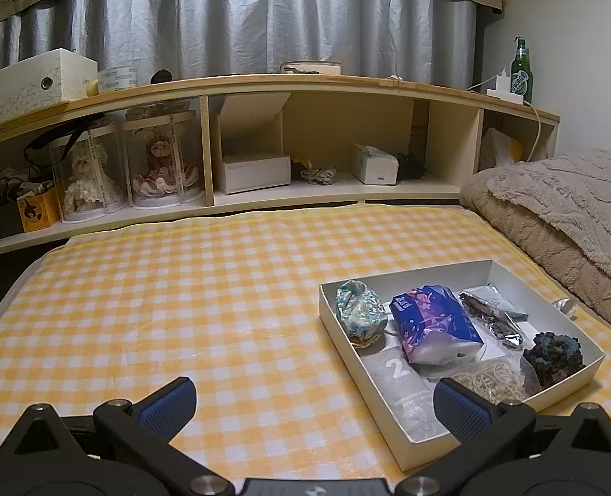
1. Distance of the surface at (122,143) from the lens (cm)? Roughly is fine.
about 77 cm
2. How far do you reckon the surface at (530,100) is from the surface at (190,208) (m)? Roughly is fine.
about 1.12 m
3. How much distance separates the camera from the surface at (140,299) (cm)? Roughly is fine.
about 50 cm
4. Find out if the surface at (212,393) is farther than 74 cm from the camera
no
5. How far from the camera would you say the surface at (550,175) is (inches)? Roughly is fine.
about 25 in
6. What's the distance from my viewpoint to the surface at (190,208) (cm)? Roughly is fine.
about 77 cm
